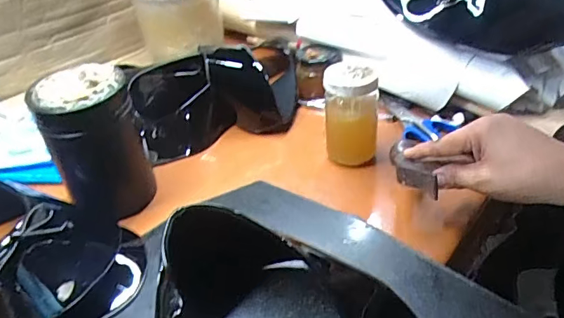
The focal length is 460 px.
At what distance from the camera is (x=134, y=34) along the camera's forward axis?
0.779 metres

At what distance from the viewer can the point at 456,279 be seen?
387 millimetres

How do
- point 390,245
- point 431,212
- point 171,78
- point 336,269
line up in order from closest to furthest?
point 336,269 → point 390,245 → point 431,212 → point 171,78

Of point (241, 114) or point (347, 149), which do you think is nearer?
point (347, 149)

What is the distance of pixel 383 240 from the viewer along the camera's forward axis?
1.384 ft

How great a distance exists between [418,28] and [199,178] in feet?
1.163

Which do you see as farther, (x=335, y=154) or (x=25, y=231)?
(x=335, y=154)

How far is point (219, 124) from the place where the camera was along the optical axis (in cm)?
62.6

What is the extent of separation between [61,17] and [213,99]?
29.3 centimetres

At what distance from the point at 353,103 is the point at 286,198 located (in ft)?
0.427

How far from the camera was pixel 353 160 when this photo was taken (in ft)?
1.810

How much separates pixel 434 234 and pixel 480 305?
9.8 centimetres

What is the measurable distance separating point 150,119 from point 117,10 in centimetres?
25.0

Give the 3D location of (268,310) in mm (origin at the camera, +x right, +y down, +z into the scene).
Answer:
(-11, 124, 378)

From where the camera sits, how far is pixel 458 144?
414 mm

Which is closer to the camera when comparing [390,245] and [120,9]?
[390,245]

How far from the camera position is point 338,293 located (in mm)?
352

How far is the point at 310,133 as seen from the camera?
610 mm

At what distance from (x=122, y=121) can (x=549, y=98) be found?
2.202ft

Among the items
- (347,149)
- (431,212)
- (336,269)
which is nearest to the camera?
(336,269)

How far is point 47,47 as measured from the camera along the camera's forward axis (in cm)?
70.5

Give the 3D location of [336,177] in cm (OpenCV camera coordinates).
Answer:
(6.3, 2.1, 53.4)

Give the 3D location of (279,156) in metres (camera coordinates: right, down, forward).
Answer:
(-0.004, -0.004, 0.570)
